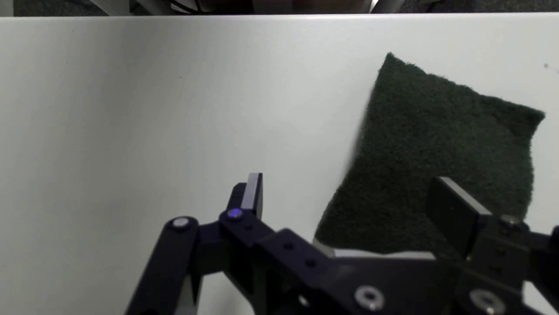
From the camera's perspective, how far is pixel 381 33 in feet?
0.72

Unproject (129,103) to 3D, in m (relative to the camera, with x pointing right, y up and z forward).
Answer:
(-0.112, 0.041, 0.231)

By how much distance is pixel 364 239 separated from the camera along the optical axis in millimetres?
219

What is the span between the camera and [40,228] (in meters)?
0.24

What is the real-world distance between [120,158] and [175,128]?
4.9 cm

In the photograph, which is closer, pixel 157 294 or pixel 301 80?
pixel 157 294

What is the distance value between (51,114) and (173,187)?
11.1cm

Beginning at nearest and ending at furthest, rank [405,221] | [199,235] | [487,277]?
1. [487,277]
2. [199,235]
3. [405,221]

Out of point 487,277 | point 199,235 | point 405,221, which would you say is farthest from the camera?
point 405,221

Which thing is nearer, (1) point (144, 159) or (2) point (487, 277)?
(2) point (487, 277)

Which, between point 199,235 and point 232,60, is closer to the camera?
point 199,235

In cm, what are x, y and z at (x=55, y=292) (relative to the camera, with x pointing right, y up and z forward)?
(-17.4, -10.7, 23.7)

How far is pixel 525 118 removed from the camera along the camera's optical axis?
0.21 m

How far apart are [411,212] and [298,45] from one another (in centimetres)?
14.7

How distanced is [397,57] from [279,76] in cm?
8.8

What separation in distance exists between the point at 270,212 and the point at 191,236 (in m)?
0.13

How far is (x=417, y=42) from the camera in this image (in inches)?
8.61

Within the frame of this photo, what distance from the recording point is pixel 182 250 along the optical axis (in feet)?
0.31

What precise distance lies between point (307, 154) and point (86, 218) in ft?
0.59

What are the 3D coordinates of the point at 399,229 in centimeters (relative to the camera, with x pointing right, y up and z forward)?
(8.9, -5.2, 21.5)

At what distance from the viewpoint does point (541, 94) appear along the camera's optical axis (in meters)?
0.22

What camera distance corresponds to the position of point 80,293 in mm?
236

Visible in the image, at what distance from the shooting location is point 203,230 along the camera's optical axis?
4.51 inches
